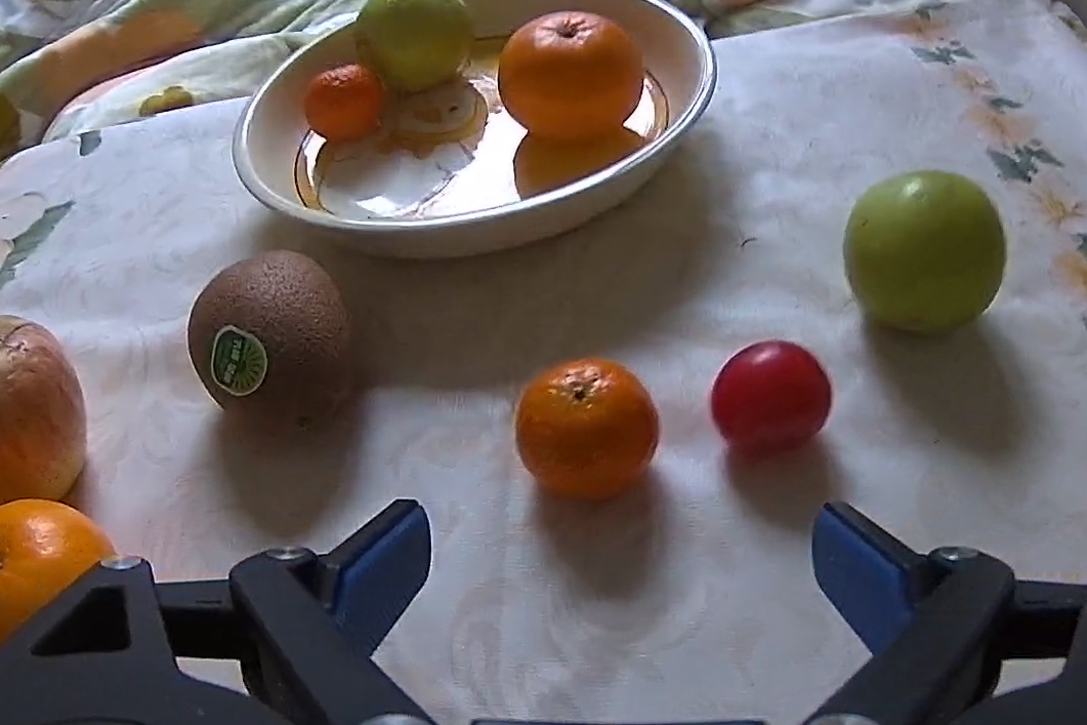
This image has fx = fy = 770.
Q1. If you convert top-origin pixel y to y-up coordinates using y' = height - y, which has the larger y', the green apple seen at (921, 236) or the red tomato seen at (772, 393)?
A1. The green apple.

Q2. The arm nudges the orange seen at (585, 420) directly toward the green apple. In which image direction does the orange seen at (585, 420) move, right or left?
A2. Right.

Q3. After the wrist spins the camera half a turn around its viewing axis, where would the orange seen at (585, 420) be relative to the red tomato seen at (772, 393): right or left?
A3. Right.

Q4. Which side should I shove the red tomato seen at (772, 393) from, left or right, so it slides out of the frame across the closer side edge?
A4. Left.

